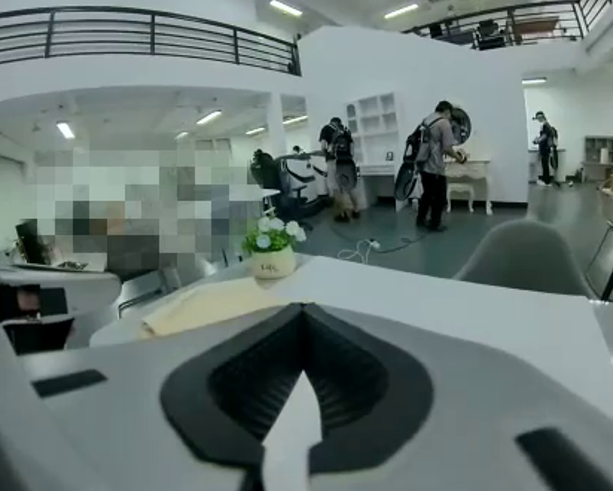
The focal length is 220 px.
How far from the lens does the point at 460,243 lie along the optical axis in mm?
2121

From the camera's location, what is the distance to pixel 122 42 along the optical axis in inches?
69.60

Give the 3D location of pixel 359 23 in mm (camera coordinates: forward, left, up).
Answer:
(5072, -1861, 7247)

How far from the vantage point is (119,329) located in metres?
0.454

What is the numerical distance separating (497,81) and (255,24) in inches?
187.94

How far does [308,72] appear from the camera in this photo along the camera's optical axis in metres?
3.773

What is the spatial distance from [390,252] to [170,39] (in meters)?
4.461

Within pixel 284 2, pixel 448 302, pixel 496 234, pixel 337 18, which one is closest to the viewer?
pixel 448 302

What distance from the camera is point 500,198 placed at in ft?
8.784

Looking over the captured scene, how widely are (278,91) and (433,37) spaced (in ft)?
12.873

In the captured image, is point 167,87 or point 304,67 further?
point 304,67

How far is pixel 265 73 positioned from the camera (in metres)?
3.485

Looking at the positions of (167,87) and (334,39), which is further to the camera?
(334,39)

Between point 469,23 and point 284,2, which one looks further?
point 284,2

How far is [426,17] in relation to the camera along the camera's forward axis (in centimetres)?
433.2

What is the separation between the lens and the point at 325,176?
391.8 cm

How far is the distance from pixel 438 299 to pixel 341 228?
2633mm

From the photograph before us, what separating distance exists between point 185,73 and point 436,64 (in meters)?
3.962

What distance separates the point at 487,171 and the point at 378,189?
1.874 metres

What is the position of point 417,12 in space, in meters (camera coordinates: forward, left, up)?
(4.379, -3.775, 7.281)

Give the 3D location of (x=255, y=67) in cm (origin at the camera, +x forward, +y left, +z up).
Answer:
(330.2, 98.3, 328.8)

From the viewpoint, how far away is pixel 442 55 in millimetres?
2310

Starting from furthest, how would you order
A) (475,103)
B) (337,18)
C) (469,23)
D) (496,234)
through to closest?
(337,18), (469,23), (475,103), (496,234)
